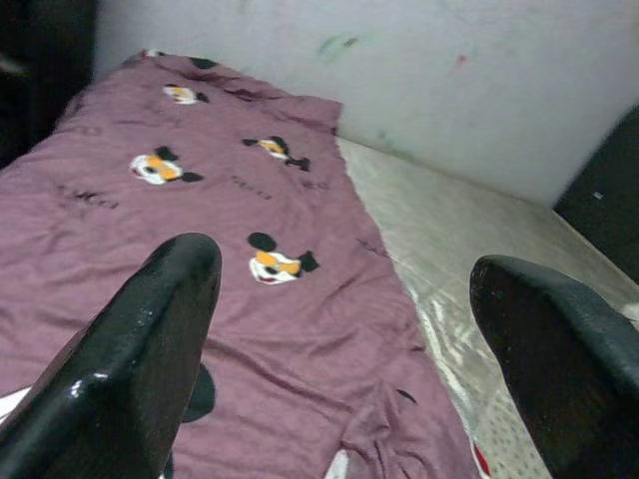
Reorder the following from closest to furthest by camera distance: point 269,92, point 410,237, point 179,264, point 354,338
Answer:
point 179,264
point 354,338
point 410,237
point 269,92

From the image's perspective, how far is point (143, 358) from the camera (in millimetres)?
59

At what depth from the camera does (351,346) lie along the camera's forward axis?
0.581 meters

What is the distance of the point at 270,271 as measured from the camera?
26.00 inches

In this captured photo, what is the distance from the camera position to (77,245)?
1.817 feet

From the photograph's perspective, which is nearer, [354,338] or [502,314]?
[502,314]

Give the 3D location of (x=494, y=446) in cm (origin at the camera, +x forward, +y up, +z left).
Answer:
(56.1, -28.5, -23.9)

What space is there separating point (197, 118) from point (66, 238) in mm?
572

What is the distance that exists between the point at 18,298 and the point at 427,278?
697 mm

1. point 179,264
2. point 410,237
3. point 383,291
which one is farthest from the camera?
point 410,237

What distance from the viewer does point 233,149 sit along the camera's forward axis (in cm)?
97.6

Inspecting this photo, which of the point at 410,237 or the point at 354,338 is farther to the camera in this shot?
the point at 410,237

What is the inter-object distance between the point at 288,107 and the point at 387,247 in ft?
2.071

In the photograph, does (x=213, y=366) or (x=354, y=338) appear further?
(x=354, y=338)

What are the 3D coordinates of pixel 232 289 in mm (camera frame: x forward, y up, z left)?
(589, -72, 129)

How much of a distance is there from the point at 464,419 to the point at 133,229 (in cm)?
56.5

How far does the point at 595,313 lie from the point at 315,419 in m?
0.454

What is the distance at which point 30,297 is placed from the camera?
18.22 inches

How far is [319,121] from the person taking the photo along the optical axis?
4.238ft

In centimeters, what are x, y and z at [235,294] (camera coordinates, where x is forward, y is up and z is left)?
(58.1, -7.8, 12.3)

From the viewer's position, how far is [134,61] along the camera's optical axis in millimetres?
1192

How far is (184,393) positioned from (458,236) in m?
1.126

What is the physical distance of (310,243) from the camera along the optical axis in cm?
77.1
